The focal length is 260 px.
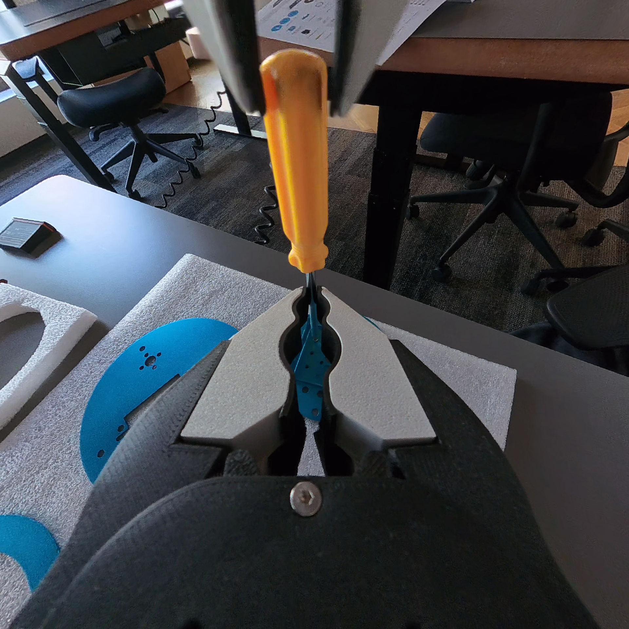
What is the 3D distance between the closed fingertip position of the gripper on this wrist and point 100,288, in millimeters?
224

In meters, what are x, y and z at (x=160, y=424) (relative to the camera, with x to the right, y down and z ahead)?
(-0.040, 0.028, 0.068)

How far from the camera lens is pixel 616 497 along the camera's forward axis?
0.127 m

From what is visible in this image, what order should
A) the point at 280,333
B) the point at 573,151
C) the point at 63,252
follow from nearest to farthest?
the point at 280,333
the point at 63,252
the point at 573,151

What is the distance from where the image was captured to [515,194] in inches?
37.78

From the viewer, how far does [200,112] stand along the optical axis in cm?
223.4

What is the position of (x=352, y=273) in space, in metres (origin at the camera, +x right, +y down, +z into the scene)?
(0.164, -0.177, 1.126)

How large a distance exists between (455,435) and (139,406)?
19.3 centimetres

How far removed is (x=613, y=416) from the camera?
145 mm

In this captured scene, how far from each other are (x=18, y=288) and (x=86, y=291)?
0.056 metres

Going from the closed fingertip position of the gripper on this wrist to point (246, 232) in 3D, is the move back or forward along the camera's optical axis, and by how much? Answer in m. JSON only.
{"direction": "forward", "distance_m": 1.187}

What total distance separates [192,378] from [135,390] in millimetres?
138

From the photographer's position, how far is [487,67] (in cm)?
29.9

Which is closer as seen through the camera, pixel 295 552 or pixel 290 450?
pixel 295 552

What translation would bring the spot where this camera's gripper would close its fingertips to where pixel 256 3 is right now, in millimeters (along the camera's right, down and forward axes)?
(-113, -596, 365)

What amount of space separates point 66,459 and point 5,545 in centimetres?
4.3

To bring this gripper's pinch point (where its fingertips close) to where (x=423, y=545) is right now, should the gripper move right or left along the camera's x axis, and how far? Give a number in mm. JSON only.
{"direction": "right", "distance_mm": 19}

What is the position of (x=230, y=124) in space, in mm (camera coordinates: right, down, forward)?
(-643, -1455, 2026)

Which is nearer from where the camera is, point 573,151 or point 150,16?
point 573,151

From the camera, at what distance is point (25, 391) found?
191 mm

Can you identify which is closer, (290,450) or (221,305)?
(290,450)

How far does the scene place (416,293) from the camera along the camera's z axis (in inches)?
40.80

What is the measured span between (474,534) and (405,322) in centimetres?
15.4

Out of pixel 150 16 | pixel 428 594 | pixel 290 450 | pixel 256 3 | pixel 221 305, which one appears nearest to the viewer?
pixel 428 594

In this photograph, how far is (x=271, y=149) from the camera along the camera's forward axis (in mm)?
78

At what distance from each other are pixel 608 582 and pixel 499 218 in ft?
4.630

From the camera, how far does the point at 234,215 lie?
142.6 centimetres
